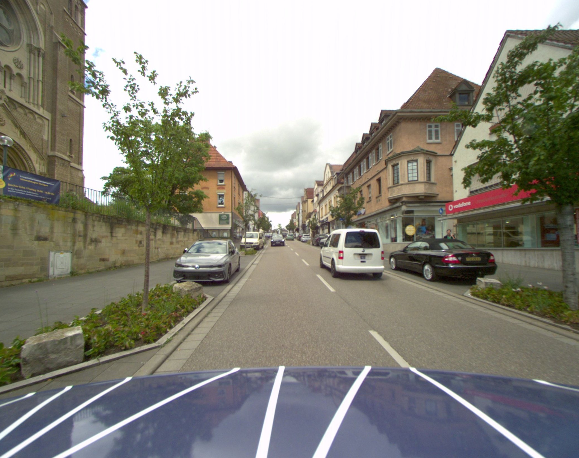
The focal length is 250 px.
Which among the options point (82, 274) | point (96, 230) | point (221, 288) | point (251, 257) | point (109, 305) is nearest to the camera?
point (109, 305)

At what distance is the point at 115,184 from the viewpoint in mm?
19987

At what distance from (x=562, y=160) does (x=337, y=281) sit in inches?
232

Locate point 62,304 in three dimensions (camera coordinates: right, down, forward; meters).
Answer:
(-5.50, 1.84, 5.94)

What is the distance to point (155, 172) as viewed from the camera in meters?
4.86

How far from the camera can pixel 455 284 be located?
861 centimetres

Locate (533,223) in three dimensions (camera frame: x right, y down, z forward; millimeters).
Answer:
(10349, -207, 11178)

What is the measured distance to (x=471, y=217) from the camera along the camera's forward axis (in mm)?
14217

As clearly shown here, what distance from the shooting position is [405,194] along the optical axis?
1910 centimetres

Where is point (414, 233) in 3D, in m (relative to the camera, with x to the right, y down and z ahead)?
(9.12, 0.38, 19.00)

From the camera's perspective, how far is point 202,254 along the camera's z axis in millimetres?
10162

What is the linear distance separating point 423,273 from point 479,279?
1616 millimetres

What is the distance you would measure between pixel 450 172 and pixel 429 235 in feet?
15.7

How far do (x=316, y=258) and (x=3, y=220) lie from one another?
14.9m

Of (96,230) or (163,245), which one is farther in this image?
(163,245)

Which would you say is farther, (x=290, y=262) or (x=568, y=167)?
(x=290, y=262)

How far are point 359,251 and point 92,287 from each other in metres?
8.80

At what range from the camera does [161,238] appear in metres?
14.6

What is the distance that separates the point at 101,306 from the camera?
5853 millimetres

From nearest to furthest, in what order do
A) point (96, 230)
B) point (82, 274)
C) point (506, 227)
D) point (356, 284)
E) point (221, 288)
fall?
point (221, 288) → point (356, 284) → point (82, 274) → point (96, 230) → point (506, 227)

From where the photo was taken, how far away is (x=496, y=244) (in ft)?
48.1

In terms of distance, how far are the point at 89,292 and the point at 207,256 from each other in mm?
3534
